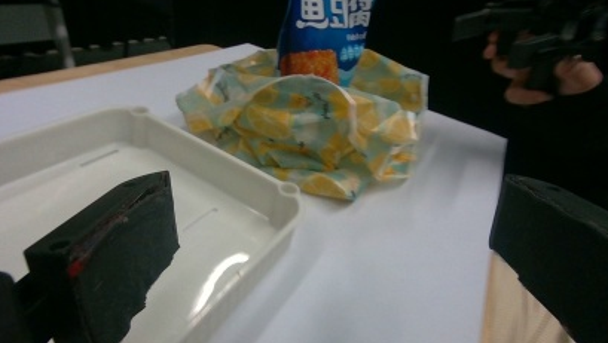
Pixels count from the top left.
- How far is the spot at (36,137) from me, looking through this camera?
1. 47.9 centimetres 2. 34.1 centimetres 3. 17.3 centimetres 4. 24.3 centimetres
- 4. 24.3 centimetres
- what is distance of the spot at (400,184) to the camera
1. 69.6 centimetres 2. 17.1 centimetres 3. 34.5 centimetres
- 3. 34.5 centimetres
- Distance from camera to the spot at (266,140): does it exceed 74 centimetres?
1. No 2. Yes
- 1. No
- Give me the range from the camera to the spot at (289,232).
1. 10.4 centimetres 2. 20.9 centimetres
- 2. 20.9 centimetres
